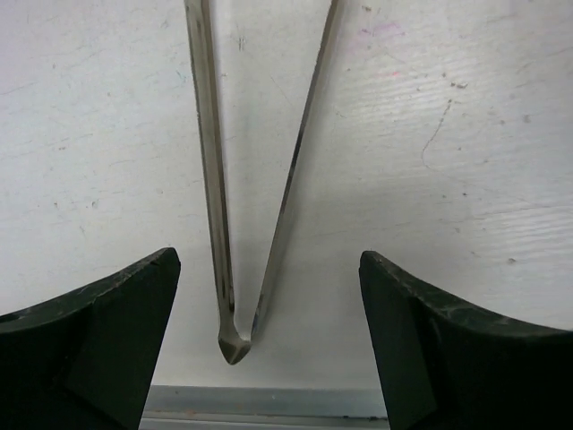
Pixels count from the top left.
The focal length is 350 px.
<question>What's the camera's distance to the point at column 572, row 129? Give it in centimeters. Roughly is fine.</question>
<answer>15 centimeters</answer>
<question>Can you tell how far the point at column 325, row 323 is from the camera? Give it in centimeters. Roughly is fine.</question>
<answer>20 centimeters</answer>
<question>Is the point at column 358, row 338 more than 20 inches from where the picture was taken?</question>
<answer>no</answer>
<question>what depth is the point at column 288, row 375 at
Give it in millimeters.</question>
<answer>215 millimeters</answer>
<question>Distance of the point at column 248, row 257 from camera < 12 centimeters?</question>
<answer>no</answer>
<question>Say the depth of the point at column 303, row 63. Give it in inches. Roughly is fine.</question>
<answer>7 inches</answer>
